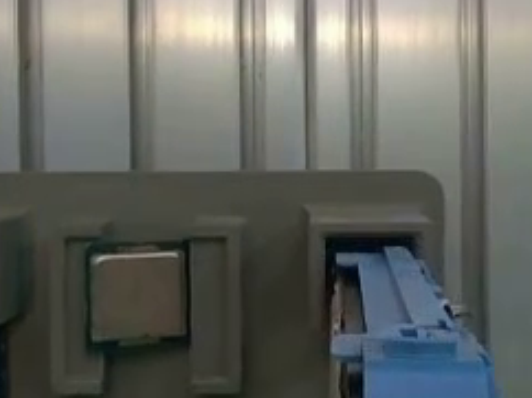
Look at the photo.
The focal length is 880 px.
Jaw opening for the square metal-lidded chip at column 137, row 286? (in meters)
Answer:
It's about 0.032 meters across.
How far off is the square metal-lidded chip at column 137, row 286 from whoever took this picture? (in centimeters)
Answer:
Somewhere near 29.9 centimeters.
